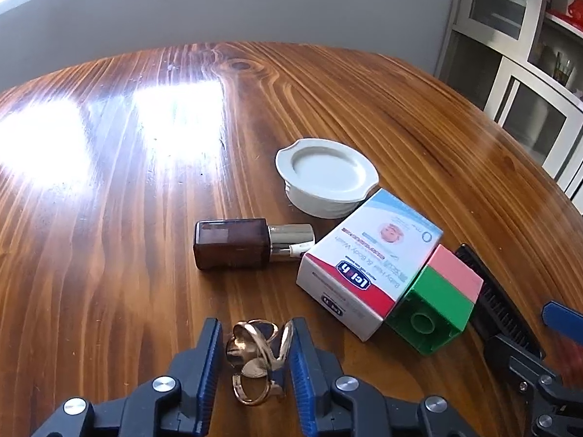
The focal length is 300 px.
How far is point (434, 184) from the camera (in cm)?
21.4
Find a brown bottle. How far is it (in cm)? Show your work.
Pixel: (227, 242)
Edges: (252, 218), (255, 267)
Apparent span = sqrt((255 - 252)^2 + (267 - 218)^2) = 49 px
Physical span: about 2.4 cm
Distance from the camera = focal length * physical span / apparent span = 300 * 2.4 / 49 = 14.7 cm
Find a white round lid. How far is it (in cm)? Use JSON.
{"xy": [325, 169], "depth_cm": 18.1}
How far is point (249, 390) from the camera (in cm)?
11.2
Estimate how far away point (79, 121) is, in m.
0.265
